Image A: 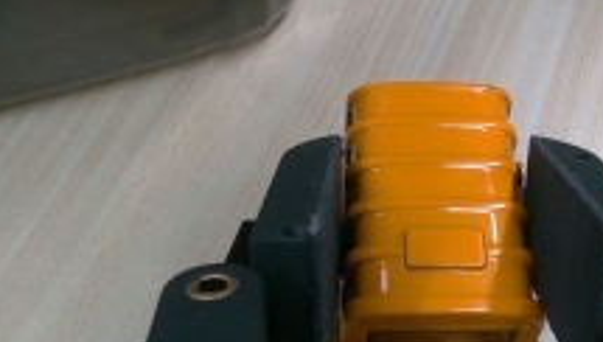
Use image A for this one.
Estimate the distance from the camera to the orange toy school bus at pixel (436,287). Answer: about 7.7 centimeters
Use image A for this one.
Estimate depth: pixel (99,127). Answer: about 14.7 centimeters
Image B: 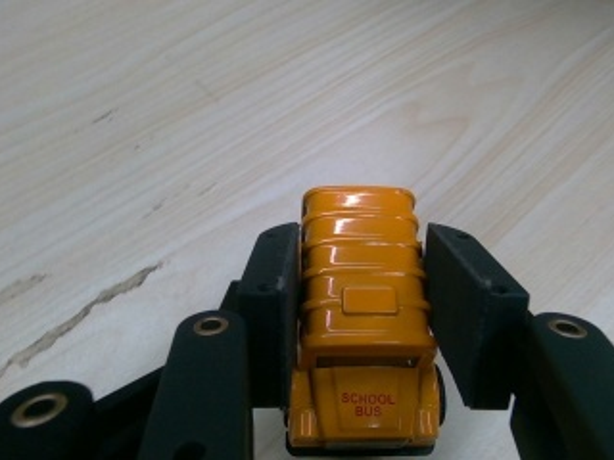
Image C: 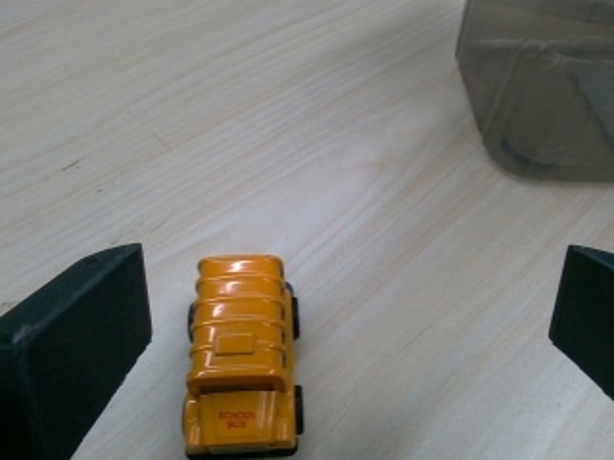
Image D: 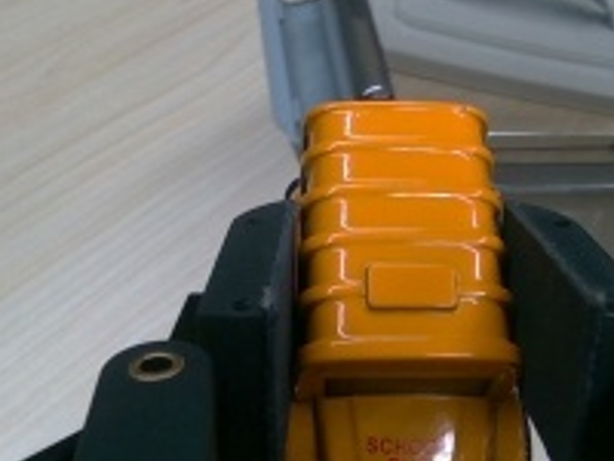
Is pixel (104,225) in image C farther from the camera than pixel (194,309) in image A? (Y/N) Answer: Y
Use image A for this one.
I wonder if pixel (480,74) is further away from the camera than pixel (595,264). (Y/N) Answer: Y
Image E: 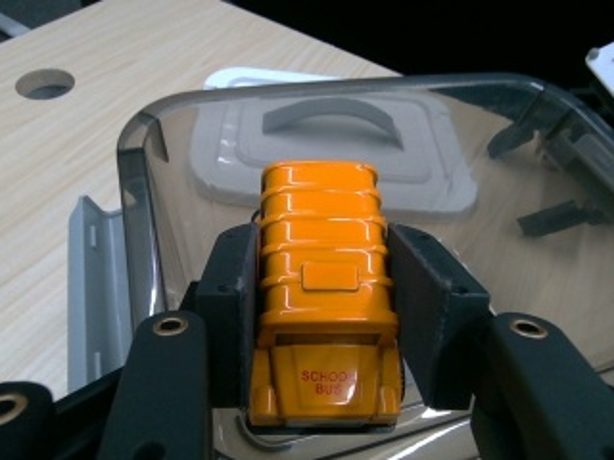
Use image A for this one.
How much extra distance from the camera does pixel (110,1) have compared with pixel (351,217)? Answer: about 4.4 centimeters
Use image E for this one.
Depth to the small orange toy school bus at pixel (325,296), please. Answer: about 9.2 centimeters
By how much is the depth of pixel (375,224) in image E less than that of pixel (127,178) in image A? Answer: 2.9 centimeters
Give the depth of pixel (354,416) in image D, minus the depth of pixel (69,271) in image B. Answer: -6.5 centimeters
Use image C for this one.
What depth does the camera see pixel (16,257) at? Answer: about 18.8 centimeters
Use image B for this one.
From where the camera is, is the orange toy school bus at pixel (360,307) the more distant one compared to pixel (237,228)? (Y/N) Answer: N
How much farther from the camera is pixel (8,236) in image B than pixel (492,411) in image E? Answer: 9.2 centimeters
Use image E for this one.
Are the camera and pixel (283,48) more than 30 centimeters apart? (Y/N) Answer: Y
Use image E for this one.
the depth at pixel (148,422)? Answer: about 5.0 centimeters
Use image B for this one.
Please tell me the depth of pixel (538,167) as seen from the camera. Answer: about 17.0 centimeters
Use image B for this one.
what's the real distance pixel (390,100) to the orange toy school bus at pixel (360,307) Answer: about 13.7 centimeters
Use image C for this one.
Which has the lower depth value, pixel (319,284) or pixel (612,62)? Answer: pixel (319,284)
